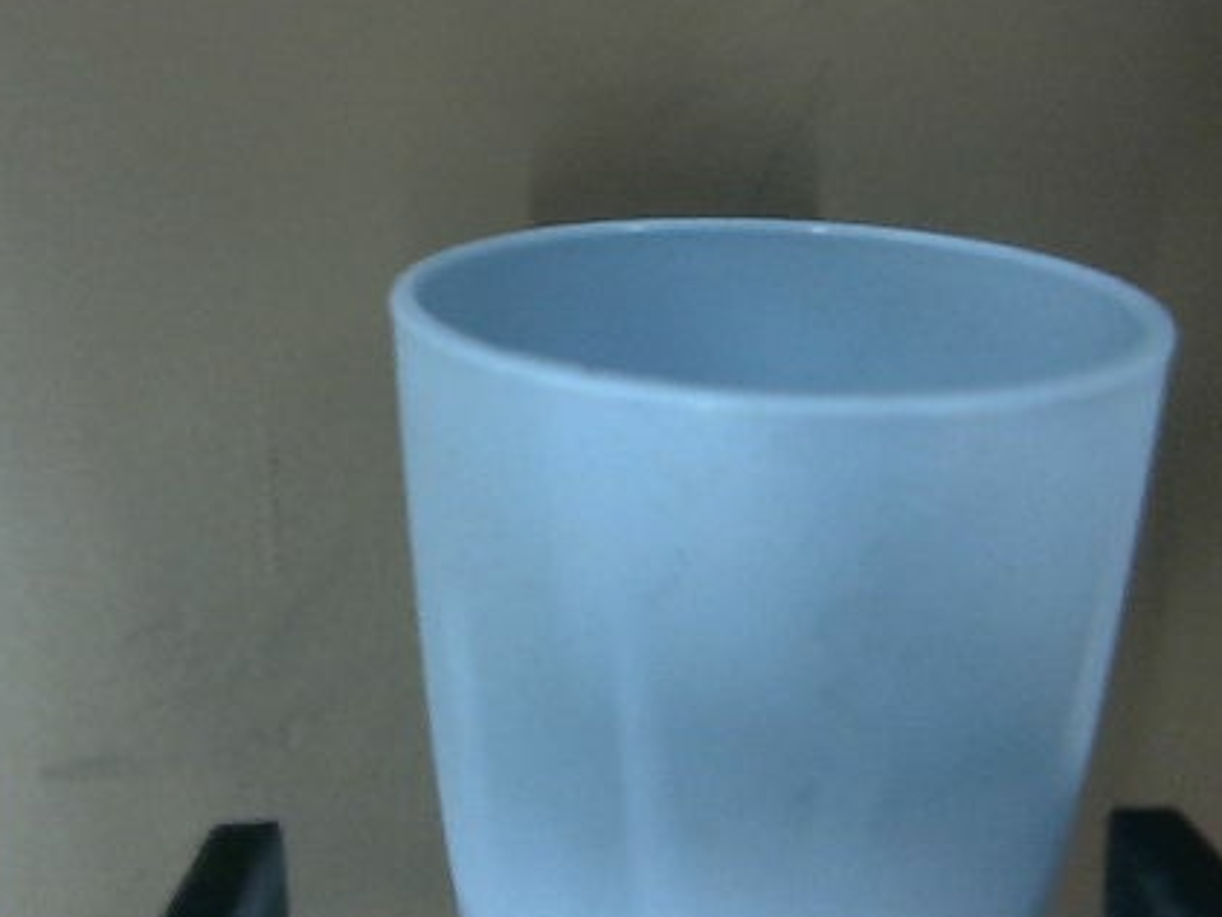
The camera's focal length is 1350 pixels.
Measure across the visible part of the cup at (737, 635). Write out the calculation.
True size ≈ 7.9 cm
Endpoints: (422, 635), (1116, 635)
Apparent size = 1116 - 422 = 694 px
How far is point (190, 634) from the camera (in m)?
0.184
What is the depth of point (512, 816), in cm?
14.4
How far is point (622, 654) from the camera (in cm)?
13.0
